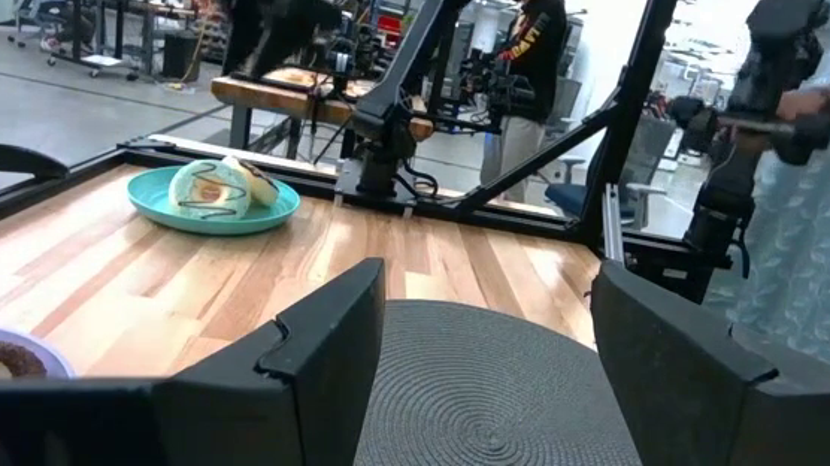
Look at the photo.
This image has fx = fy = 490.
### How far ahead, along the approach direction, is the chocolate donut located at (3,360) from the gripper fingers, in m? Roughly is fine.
Around 0.15 m forward.

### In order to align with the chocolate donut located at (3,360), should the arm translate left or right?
Should be left.

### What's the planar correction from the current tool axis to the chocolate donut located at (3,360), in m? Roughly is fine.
You'd move 0.29 m left and 0.14 m down.

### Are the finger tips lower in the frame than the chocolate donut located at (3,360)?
No.

